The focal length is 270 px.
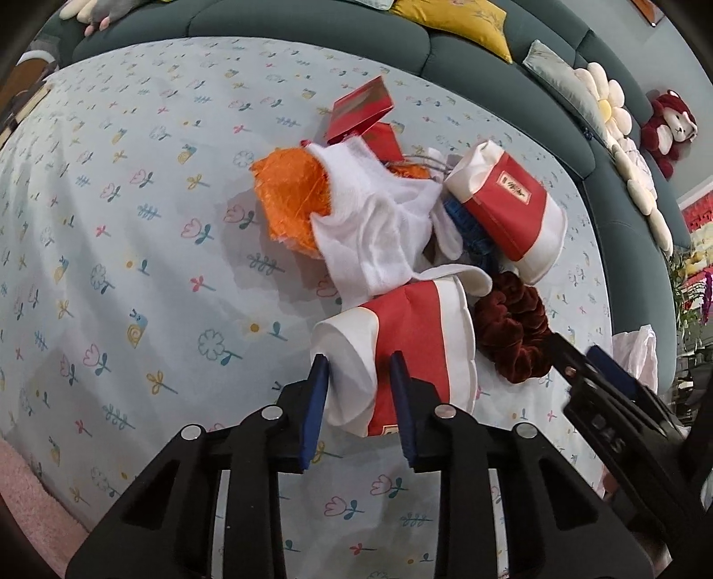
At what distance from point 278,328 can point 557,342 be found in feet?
0.571

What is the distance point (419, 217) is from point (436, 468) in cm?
13.2

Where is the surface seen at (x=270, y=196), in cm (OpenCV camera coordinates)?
(-4.8, -5.1, 14.0)

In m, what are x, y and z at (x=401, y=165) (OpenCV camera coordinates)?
(0.032, -0.091, 0.185)

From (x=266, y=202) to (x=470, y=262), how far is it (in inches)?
5.58

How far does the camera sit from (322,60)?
253 millimetres

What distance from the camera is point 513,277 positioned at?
0.559 feet

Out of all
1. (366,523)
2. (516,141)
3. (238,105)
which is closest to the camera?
(366,523)

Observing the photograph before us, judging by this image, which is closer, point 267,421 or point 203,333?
point 267,421

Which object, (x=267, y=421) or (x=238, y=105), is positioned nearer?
(x=267, y=421)

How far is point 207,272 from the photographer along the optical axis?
0.147 metres

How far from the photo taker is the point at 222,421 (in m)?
0.123

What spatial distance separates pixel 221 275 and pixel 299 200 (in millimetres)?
64

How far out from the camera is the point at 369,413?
11.2cm

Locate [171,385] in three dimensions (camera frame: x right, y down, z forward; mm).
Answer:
(-103, 53, 120)

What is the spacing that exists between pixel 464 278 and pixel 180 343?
0.168 metres

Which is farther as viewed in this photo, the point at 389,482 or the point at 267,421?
the point at 389,482

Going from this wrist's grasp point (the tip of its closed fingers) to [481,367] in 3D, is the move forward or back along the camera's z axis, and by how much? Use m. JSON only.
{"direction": "forward", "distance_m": 0.046}

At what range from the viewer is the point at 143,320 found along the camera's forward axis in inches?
4.92

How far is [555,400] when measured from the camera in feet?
0.618

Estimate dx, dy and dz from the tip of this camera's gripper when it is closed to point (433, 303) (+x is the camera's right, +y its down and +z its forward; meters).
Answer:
(0.038, -0.028, 0.003)

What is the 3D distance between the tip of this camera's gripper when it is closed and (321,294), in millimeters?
50

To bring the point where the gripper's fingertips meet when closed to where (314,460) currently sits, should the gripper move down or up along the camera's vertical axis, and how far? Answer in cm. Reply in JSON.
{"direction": "down", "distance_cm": 6.0}

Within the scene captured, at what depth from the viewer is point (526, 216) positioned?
0.499 feet

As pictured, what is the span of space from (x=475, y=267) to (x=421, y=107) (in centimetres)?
22.9

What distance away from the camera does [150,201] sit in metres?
0.147

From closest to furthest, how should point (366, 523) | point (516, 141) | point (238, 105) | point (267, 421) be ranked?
point (267, 421) < point (366, 523) < point (238, 105) < point (516, 141)
